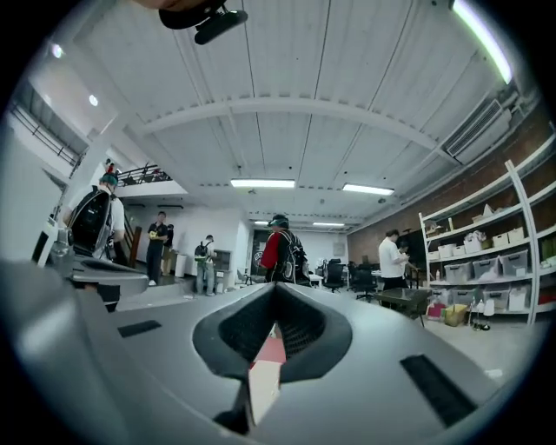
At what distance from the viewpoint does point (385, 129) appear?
1197 mm

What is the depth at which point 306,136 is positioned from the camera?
1.76 m

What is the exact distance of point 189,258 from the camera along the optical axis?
3645mm

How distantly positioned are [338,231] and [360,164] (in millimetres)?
3466

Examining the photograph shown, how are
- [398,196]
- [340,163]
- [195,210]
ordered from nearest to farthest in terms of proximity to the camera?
[340,163]
[398,196]
[195,210]

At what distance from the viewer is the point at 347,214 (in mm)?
4455

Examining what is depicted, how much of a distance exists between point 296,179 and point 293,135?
3.713 feet

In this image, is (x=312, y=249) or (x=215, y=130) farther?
(x=312, y=249)

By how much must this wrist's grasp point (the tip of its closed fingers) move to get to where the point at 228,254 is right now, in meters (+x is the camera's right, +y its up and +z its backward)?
(-1.528, -1.011, -3.676)

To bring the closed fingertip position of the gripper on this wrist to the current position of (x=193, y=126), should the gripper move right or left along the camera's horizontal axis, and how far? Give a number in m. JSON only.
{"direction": "left", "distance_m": 1.276}

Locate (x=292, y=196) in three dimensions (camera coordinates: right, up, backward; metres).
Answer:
(0.382, 0.618, -3.538)

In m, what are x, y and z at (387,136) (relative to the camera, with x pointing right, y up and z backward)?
(1.673, 1.275, -1.447)

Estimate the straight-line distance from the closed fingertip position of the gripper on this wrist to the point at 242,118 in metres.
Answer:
2.06

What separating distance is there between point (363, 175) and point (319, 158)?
111.0cm

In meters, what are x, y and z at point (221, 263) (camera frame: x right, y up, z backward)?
(-1.729, -1.342, -3.663)

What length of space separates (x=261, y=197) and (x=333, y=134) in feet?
8.18

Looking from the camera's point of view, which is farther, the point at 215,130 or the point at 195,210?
the point at 195,210

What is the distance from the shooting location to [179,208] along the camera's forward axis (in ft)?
12.99

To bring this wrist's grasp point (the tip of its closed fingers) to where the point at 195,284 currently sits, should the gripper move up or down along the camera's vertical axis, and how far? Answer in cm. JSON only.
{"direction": "down", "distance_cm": 177.5}

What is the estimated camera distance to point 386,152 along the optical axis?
174.5 cm

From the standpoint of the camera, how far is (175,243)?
3.74 meters

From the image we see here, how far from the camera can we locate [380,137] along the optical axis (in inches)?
59.82

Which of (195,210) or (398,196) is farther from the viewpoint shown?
(195,210)

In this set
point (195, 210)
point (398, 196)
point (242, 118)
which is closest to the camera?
point (242, 118)

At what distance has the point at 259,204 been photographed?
417.2 cm

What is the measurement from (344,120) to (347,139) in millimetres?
352

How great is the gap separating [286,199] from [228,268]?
2.67 metres
